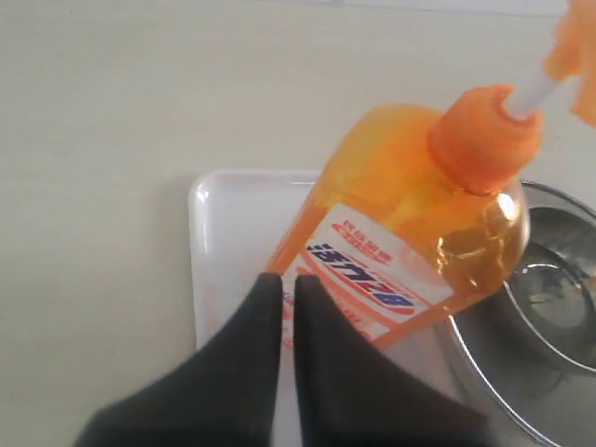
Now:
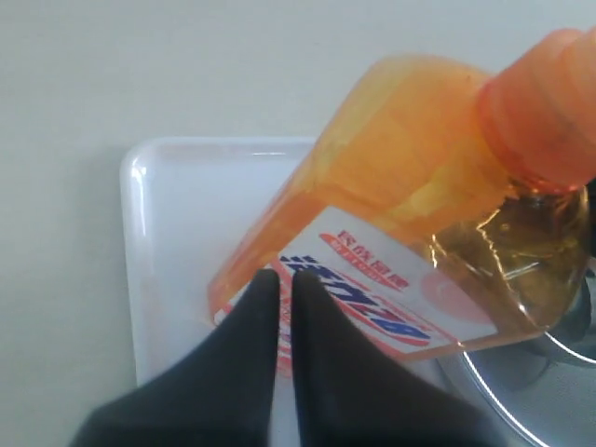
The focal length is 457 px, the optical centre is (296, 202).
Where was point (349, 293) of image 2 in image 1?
[355, 273]
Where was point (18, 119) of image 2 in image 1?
[113, 152]
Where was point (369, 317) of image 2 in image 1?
[371, 292]
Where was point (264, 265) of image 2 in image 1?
[296, 255]
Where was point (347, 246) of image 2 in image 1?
[350, 232]
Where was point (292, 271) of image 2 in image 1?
[315, 257]
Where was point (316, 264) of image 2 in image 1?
[331, 249]
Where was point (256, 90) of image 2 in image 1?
[299, 131]
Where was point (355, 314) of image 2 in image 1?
[361, 291]
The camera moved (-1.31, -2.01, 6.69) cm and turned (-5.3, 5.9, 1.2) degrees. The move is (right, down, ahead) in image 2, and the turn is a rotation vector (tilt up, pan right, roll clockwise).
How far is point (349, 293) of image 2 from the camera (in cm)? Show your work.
Same point in image 1: (355, 273)
Lens distortion: small
Corrected for the turn = (355, 273) rotated by (5.3, -5.9, -1.2) degrees = (308, 229)
Shift in y = 229 − 293 = -64 px
Pixels from centre = 229 − 202 = 27 px
Depth = (focal length × move down − pixels from centre × move ahead) ÷ shift = (457 × (-2.01) − 27 × 6.69) ÷ (-64) = (-918.57 − 180.63) ÷ (-64) = -1099.2 ÷ (-64) = 17.2 cm
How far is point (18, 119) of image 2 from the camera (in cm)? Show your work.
Same point in image 1: (113, 152)
Lens distortion: small
Corrected for the turn = (113, 152) rotated by (5.3, -5.9, -1.2) degrees = (51, 110)
Shift in x = 51 − 18 = 33 px
Pixels from centre = 51 − 296 = -245 px
Depth = (focal length × move right − pixels from centre × move ahead) ÷ shift = (457 × (-1.31) − (-245) × 6.69) ÷ 33 = (-598.67 − (-1639.05)) ÷ 33 = 1040.38 ÷ 33 = 31.5 cm
